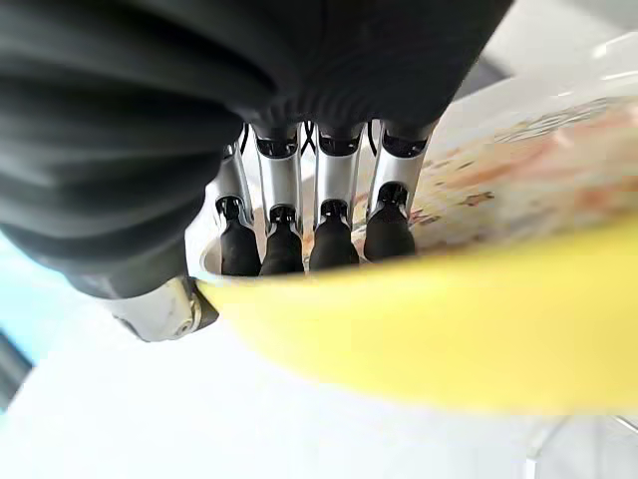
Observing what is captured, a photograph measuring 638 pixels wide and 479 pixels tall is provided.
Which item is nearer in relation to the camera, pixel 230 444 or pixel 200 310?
pixel 200 310

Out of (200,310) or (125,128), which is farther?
(200,310)

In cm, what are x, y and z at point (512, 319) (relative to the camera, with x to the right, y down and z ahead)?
(3.1, 0.9, 4.7)

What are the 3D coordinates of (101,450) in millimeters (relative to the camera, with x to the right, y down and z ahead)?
(-502, 477, 775)

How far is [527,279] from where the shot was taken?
0.041 metres

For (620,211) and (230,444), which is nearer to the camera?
(620,211)

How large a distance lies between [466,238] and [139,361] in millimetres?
840

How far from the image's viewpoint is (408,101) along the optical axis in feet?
0.257

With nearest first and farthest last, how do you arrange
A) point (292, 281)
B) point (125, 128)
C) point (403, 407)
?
1. point (125, 128)
2. point (292, 281)
3. point (403, 407)

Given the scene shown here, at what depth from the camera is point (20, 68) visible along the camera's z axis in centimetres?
3.6

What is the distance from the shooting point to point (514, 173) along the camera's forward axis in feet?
0.689

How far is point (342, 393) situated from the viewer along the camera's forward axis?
72.2 centimetres

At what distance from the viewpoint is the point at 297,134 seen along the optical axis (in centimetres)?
12.5

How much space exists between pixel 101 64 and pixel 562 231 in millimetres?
169

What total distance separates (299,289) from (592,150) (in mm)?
218

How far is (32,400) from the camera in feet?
2.663

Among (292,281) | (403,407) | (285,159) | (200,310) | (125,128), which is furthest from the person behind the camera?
(403,407)

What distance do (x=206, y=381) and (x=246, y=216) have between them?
2.436 feet

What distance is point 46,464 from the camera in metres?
0.787

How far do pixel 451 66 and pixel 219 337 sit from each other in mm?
787

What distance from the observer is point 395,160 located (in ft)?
0.404

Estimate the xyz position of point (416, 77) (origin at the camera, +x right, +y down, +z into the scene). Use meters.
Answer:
(0.025, -0.041, 0.071)

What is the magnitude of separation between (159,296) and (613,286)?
0.079 metres
